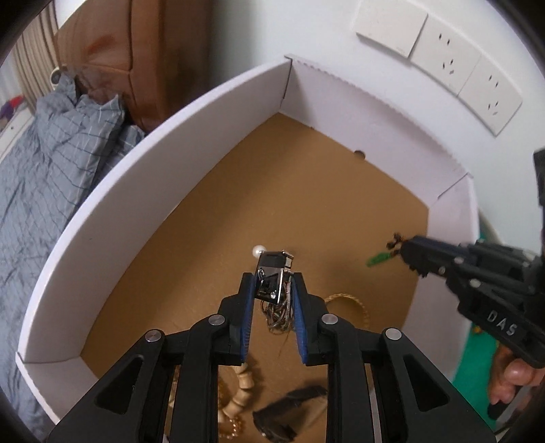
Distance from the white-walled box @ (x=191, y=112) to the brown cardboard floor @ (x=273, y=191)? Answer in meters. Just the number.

0.125

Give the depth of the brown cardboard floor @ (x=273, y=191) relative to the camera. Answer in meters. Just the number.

0.238

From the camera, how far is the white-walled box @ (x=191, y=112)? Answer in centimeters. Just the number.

15.3

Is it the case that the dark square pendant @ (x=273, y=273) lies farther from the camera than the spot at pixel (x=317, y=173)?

no

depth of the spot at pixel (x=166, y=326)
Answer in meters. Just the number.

0.168

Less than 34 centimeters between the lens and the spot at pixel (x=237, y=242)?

yes

